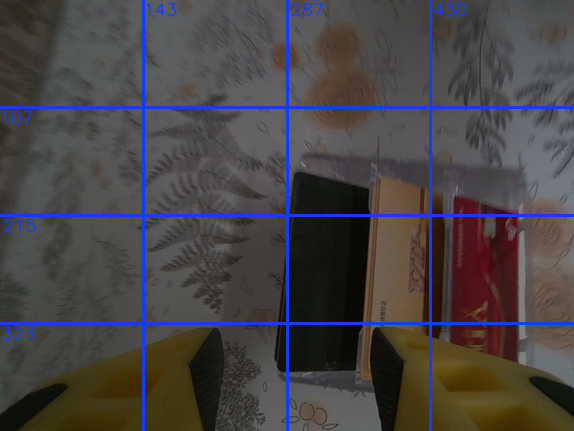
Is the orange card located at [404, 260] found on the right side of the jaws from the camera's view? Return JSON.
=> {"value": true}
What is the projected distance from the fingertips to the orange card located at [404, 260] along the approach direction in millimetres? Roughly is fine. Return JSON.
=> {"value_mm": 67}
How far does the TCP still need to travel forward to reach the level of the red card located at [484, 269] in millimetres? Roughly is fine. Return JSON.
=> {"value_mm": 69}
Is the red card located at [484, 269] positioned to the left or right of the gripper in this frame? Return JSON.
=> {"value": "right"}
